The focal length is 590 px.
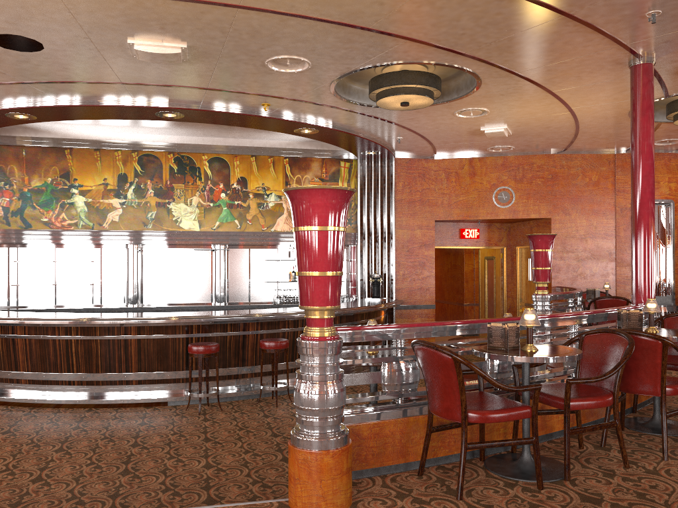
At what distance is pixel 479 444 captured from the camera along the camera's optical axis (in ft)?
10.3

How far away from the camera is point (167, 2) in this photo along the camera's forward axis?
4386 mm

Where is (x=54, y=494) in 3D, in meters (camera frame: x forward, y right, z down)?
(4.20, -2.03, 1.66)

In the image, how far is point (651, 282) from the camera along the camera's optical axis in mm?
5562

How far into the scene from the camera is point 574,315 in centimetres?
439

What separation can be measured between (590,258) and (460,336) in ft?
13.5

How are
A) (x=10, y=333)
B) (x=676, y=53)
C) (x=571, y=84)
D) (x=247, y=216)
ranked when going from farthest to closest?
(x=247, y=216) > (x=10, y=333) > (x=571, y=84) > (x=676, y=53)

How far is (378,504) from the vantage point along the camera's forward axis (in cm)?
302

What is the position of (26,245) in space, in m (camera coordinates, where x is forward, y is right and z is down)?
(9.46, -5.04, -0.28)

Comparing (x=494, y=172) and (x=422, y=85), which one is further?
(x=494, y=172)

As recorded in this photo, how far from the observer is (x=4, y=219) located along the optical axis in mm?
9226

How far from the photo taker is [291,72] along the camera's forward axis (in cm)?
595

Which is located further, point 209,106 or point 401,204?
point 401,204

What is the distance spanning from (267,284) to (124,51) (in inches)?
219

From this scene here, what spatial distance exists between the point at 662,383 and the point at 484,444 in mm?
1423

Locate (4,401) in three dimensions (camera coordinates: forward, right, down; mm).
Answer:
(7304, -4164, 1740)

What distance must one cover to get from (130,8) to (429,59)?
2706mm

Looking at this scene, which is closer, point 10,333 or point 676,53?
point 676,53

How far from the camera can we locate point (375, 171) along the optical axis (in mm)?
10435

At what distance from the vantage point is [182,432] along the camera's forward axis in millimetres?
5764

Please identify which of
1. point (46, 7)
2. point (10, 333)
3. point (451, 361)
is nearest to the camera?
point (451, 361)

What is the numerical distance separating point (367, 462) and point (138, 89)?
502cm

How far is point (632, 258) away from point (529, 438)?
318 centimetres
